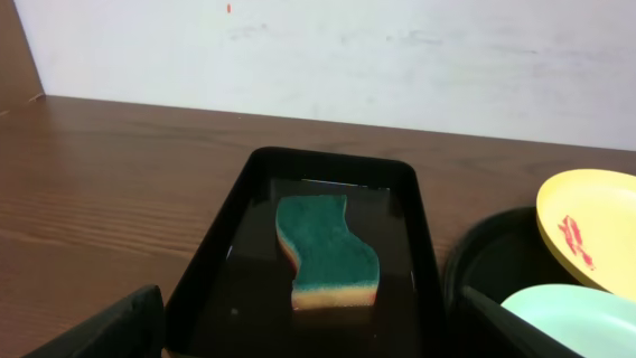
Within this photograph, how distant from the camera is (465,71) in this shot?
1.770 ft

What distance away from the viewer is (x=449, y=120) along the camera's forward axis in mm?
586

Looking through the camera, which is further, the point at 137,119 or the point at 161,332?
the point at 137,119

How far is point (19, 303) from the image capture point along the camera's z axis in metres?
0.275

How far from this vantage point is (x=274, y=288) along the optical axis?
0.999ft

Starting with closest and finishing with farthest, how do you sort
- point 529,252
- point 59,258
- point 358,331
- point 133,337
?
point 133,337
point 358,331
point 59,258
point 529,252

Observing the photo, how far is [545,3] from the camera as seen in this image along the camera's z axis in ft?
1.592

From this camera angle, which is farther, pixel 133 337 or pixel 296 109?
pixel 296 109

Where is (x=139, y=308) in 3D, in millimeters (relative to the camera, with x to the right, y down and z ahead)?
(-41, 29, 81)

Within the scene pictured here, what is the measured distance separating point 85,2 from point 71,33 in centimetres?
6.2

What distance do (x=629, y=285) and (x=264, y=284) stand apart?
31.7cm

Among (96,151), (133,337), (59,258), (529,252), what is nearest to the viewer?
(133,337)

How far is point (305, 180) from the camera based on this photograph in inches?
17.41

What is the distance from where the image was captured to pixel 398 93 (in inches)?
22.17

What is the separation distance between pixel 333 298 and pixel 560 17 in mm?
490

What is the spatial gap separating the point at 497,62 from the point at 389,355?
0.452 meters

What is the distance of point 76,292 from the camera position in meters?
0.288

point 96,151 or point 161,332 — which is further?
point 96,151

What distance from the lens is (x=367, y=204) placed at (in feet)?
1.359

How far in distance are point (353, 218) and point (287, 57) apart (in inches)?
11.26

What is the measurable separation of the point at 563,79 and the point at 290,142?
0.414 metres

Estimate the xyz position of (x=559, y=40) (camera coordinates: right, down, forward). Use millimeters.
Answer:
(337, -193, 511)

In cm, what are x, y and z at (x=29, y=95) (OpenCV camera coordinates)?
(-49.4, -14.3, 60.4)
